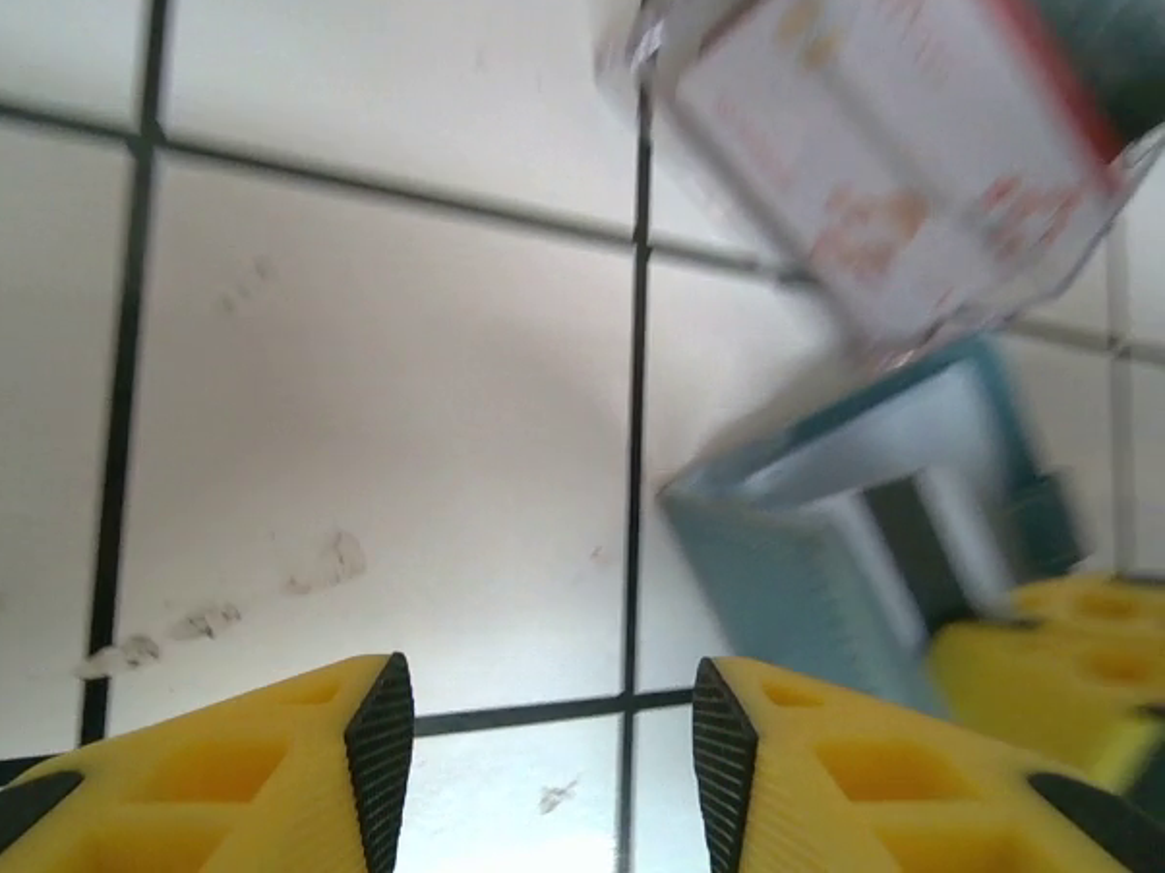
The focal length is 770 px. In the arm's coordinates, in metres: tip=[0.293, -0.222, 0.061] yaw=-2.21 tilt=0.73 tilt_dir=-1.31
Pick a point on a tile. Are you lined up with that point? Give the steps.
Tile: pixel (24, 204)
Spot straight below the gripper: (406, 620)
Offset right in the picture ≈ -0.064 m
Offset up in the picture ≈ 0.069 m
Picture right, in the arm's axes = (cos(yaw), sin(yaw)) = (cos(-2.21), sin(-2.21)) = (-0.597, -0.803)
Picture up, in the arm's axes = (-sin(yaw), cos(yaw)) = (0.803, -0.597)
Move = offset right * picture right + offset up * picture up = -0.064 * (-0.597, -0.803) + 0.069 * (0.803, -0.597) = (0.094, 0.010) m
New position = tip + move = (0.293, -0.222) + (0.094, 0.010) = (0.387, -0.212) m
Distance to move = sqrt(0.094^2 + 0.010^2) = 0.095 m
Lined up (within 0.02 m)? 0.095 >= 0.02, so no
